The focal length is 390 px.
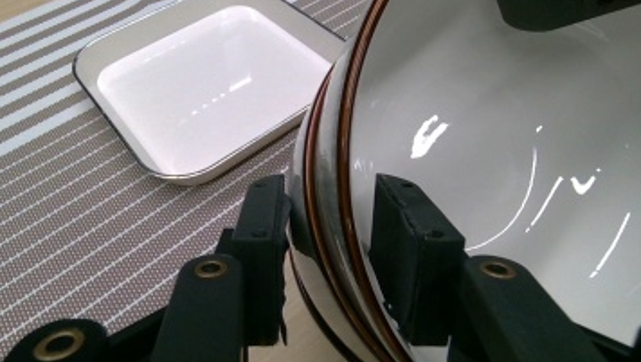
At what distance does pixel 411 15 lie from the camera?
0.338ft

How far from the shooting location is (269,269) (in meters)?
0.072

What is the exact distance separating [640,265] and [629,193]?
0.024 m

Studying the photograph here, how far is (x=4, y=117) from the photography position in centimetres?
25.1

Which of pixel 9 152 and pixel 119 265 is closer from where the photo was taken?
pixel 119 265

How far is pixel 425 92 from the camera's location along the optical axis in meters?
0.120

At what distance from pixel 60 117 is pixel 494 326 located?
0.285 metres

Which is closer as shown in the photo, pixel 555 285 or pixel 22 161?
pixel 555 285

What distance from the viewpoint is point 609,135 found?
140 millimetres

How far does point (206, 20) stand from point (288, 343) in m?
0.251

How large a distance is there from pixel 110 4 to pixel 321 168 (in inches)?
13.26

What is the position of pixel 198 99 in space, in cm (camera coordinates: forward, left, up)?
(25.7, 8.1, 5.4)

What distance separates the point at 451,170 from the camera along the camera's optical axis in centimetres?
13.7

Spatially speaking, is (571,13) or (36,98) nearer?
(571,13)

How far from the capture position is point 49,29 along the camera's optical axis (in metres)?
0.307

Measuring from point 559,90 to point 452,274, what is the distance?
96 mm

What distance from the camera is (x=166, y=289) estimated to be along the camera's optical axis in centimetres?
18.6

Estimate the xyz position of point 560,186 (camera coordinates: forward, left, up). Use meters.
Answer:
(0.146, -0.087, -0.002)

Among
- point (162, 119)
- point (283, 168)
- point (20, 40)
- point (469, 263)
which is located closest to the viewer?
point (469, 263)

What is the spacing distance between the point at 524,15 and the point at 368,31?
0.050 metres

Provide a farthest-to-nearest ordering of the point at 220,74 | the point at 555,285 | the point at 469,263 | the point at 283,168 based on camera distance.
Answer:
the point at 220,74 → the point at 283,168 → the point at 555,285 → the point at 469,263

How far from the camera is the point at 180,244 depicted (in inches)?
7.84

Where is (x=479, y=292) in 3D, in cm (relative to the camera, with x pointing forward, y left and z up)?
(6.1, -2.5, -1.7)
